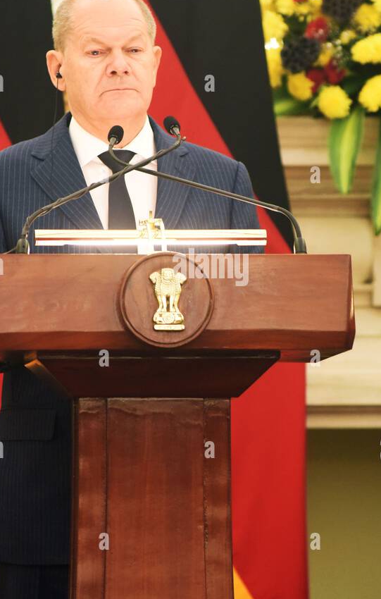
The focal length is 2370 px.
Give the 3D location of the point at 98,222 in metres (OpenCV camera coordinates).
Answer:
(-0.15, -0.12, 3.82)

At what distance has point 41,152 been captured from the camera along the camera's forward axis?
4221mm

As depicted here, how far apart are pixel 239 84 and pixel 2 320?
339 centimetres

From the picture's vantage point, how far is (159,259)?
2.86m

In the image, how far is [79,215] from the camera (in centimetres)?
382

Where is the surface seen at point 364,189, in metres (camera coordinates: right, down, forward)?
(0.49, -0.31, 6.62)

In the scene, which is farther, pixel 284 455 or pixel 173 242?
pixel 284 455

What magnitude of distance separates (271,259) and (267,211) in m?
3.23

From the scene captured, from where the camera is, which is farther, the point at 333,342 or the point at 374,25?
the point at 374,25

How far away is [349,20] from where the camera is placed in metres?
6.34

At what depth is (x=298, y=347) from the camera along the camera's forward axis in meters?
2.97

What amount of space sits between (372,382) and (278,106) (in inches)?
32.0

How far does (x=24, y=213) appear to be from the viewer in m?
4.06

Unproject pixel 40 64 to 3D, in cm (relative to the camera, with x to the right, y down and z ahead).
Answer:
(-39, -61, 611)

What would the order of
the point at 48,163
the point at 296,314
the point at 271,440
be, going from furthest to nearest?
the point at 271,440 → the point at 48,163 → the point at 296,314

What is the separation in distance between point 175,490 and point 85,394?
176mm

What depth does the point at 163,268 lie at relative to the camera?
112 inches

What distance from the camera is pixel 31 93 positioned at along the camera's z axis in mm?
6113

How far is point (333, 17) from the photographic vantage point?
6.33 metres

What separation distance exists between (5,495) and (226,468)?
0.87 m

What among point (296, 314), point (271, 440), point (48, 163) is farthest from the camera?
point (271, 440)

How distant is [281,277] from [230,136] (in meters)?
3.21
